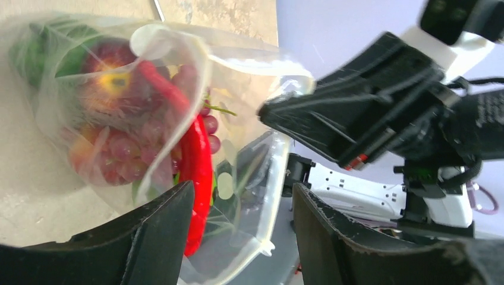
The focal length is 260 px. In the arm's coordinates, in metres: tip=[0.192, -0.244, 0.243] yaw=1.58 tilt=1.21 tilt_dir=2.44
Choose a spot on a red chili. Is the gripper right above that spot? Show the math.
Red chili: pixel (197, 170)
Where the gripper would land: (128, 169)
Gap right in the picture ≈ 0.011 m
Gap up in the picture ≈ 0.004 m
Picture right, in the arm's axes = (cos(yaw), sin(yaw)) = (cos(1.58), sin(1.58)) = (-0.009, 1.000)
Picture up, in the arm's axes = (-sin(yaw), cos(yaw)) = (-1.000, -0.009)
Move = gap right × picture right + gap up × picture up = 0.011 × (-0.009, 1.000) + 0.004 × (-1.000, -0.009) = (-0.004, 0.011) m
Target = tip + move = (0.192, -0.244) + (-0.004, 0.011) = (0.188, -0.233) m
Distance to move = √((-0.004)² + 0.011²) = 0.012 m
Lined up (within 0.02 m)? 0.012 < 0.02, so yes
